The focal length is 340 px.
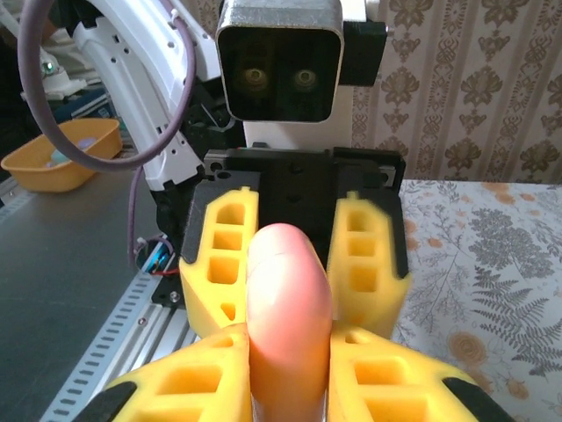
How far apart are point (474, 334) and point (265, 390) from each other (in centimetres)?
40.9

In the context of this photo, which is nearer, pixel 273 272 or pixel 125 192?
pixel 273 272

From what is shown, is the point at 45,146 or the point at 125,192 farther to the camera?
the point at 45,146

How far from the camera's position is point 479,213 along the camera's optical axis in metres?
0.575

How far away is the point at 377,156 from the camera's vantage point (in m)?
0.167

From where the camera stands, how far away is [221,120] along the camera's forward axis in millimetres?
265

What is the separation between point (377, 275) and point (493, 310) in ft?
1.300

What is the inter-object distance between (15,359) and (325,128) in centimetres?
48.7

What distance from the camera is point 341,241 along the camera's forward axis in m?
0.127

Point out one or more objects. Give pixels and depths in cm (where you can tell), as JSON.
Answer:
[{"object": "case", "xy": [288, 303], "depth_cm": 7.6}, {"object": "orange bowl", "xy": [61, 154]}]

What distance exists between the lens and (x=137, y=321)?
1.476 feet

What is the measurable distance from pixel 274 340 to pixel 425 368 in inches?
1.24

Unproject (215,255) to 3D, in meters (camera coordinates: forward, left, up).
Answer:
(0.121, 0.024, -0.016)

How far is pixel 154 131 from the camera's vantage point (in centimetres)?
38.6

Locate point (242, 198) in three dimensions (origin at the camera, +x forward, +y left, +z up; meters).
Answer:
(0.137, 0.016, 0.005)

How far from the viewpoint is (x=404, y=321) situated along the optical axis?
423 millimetres

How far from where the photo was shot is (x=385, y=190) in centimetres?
14.4

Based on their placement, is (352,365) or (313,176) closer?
(352,365)
